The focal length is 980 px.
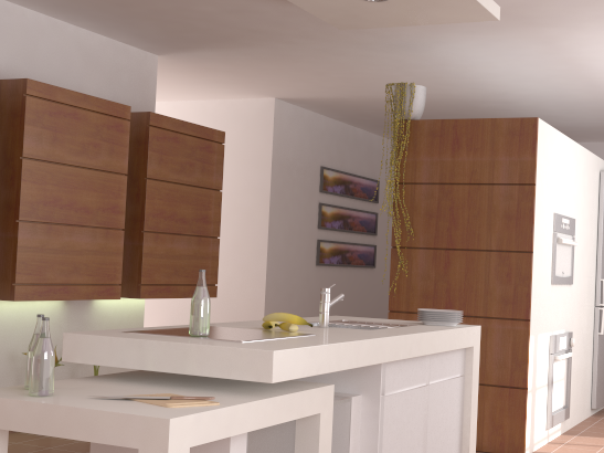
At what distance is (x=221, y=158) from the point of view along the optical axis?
280 inches

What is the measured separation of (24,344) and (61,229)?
31.4 inches

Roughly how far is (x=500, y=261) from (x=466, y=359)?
1.11m

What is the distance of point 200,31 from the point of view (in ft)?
20.4

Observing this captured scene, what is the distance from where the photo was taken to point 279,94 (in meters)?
8.35

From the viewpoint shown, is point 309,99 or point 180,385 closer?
point 180,385

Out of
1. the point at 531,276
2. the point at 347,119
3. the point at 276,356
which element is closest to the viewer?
the point at 276,356

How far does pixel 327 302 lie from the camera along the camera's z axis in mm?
4240

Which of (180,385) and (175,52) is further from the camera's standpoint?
(175,52)

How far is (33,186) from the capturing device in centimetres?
544

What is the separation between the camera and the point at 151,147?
251 inches

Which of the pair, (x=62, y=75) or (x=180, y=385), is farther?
(x=62, y=75)

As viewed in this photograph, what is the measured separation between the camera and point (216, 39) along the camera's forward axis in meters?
6.40

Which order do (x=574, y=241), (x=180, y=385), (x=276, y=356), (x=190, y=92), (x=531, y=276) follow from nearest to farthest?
(x=276, y=356) → (x=180, y=385) → (x=531, y=276) → (x=574, y=241) → (x=190, y=92)

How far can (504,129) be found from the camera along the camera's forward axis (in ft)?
19.1

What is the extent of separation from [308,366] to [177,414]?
0.66 m

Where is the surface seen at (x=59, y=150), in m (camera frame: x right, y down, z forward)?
(-1.36, -0.43, 5.61)

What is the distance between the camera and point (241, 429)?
9.60 feet

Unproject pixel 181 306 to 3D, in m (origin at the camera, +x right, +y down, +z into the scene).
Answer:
(-1.07, 0.72, 8.86)

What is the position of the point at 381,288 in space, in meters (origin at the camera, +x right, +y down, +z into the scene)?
(0.88, 0.69, 10.75)

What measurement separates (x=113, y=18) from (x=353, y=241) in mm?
4625

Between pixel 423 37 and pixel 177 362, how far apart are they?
3.44 meters

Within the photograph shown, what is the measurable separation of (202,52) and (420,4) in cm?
243
